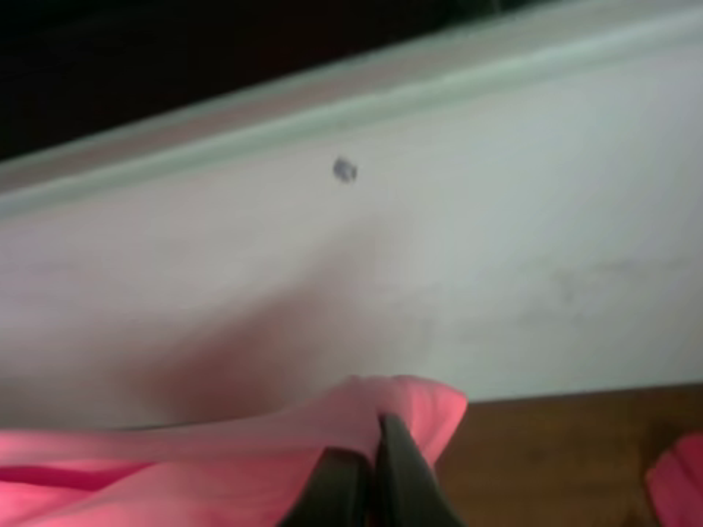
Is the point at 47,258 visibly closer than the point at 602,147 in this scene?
No

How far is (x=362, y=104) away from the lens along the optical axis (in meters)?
0.33

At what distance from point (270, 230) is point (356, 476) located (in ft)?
1.16

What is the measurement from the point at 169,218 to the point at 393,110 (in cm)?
21.4

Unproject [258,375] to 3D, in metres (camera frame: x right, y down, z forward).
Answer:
(-0.108, 0.131, 0.559)

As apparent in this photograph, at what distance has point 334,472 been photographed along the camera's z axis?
0.07 meters

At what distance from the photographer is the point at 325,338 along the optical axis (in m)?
0.50

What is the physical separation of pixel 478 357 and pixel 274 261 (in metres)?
0.24

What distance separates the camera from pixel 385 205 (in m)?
0.38

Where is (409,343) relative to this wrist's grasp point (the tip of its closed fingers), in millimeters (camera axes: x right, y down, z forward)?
(57, 48, 397)

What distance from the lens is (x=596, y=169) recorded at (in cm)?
33.6

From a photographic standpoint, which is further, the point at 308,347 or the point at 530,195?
the point at 308,347

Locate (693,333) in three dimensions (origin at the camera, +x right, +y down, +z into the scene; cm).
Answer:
(32.8, 6.7, 43.9)

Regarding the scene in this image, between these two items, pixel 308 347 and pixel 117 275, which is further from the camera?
pixel 308 347

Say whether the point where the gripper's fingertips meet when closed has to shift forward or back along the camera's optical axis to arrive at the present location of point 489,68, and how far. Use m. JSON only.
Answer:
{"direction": "forward", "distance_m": 0.202}

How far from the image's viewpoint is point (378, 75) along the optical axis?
1.069ft

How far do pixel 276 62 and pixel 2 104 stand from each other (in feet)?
0.96

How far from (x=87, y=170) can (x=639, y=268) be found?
1.524ft

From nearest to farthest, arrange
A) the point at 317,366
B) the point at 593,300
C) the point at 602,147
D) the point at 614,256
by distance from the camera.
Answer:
the point at 602,147, the point at 614,256, the point at 593,300, the point at 317,366

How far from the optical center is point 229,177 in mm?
376

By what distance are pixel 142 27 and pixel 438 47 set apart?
26.9 cm

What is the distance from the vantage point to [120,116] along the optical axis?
42.3 cm

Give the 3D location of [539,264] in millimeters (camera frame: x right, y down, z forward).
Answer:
(162, 1, 403)

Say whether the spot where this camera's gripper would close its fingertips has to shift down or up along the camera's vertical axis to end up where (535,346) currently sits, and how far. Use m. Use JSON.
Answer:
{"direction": "down", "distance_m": 0.049}

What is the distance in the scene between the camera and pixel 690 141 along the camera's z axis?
31.5 centimetres

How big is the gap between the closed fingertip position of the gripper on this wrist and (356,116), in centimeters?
27.3

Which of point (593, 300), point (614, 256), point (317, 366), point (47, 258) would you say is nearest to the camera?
point (614, 256)
